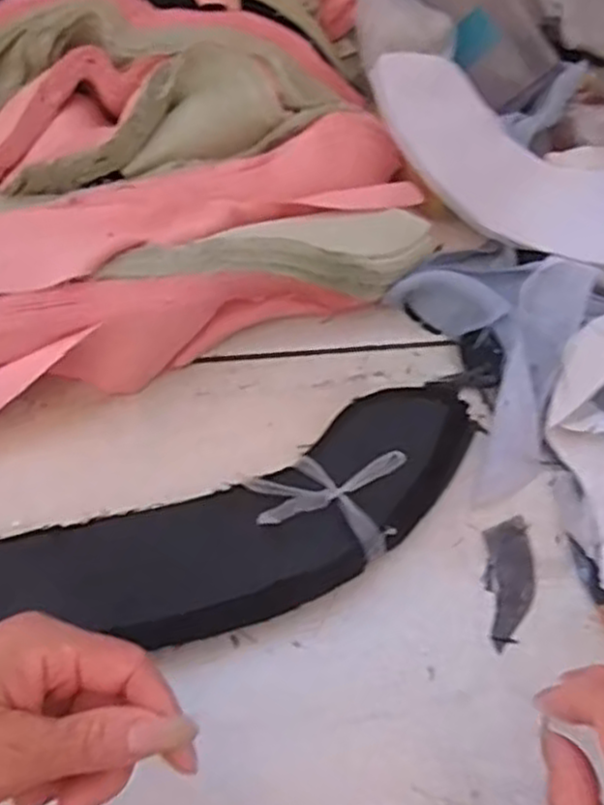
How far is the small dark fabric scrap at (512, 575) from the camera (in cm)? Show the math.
Opposite edges: (499, 522), (514, 643)
Physical size ≈ 6.4 cm
Apparent size = √((514 - 499)² + (643 - 522)²) = 122 px
Focal length ≈ 760 px
Depth = focal length · physical size / apparent size = 760 · 6.4 / 122 = 39.9 cm
